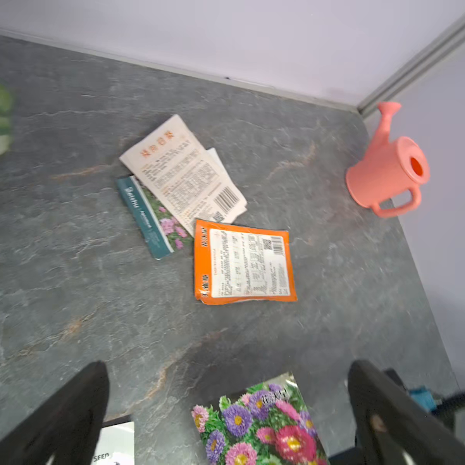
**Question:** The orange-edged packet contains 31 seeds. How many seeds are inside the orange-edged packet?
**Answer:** The orange-edged packet contains 31 seeds.

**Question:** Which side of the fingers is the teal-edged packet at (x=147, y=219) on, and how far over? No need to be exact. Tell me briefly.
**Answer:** Just about 10 cm to the left.

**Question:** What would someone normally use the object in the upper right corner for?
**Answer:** It is a watering can, normally used for pouring water on plants.

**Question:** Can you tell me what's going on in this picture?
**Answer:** A gripper's dark fingers reach over a grey marbled surface with several printed packets, some showing colourful flowers, and a coral-pink watering can near the wall.

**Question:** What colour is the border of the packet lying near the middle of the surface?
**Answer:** Orange

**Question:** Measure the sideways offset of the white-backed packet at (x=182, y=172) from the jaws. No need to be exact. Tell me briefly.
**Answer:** Best guess: 6 cm to the left.

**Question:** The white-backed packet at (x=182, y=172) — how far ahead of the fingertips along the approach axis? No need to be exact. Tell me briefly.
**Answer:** The white-backed packet at (x=182, y=172) is 32 cm ahead.

